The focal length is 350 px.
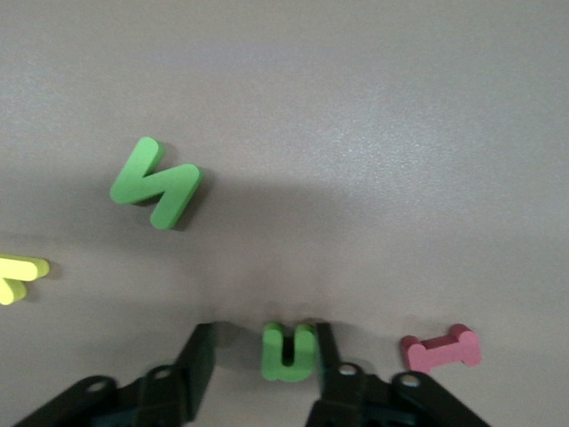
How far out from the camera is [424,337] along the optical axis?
158 mm

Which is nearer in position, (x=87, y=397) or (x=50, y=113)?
(x=87, y=397)

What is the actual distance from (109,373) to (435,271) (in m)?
0.158

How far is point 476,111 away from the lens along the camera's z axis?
0.149m

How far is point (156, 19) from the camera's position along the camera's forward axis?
145 millimetres

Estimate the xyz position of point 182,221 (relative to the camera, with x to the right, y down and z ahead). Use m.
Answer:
(-0.046, 0.003, 0.154)

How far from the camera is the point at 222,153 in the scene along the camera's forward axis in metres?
0.150

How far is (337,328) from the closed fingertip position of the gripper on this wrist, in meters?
0.036

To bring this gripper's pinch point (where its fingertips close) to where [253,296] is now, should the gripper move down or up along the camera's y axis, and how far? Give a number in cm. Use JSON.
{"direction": "up", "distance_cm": 2.3}

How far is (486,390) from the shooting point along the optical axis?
0.526 feet

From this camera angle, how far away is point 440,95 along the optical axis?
148mm

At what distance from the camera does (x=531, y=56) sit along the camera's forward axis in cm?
14.6

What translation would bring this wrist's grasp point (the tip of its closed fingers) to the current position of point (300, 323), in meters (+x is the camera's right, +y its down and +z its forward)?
(0.017, -0.010, -0.006)

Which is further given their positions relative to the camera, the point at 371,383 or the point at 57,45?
the point at 57,45

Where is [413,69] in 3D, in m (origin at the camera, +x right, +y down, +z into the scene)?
(0.055, -0.062, 0.147)

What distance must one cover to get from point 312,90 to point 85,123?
3.93 inches

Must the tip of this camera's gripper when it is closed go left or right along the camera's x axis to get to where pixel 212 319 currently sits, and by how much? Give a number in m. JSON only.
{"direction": "left", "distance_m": 0.023}

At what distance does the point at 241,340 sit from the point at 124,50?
13.8cm

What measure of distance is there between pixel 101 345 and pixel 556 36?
9.57 inches

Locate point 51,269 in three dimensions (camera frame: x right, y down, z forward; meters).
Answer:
(-0.107, 0.025, 0.155)

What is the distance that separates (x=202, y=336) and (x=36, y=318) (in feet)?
0.266

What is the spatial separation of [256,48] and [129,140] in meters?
0.068

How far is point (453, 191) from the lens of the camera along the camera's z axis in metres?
0.152

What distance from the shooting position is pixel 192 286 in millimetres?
156
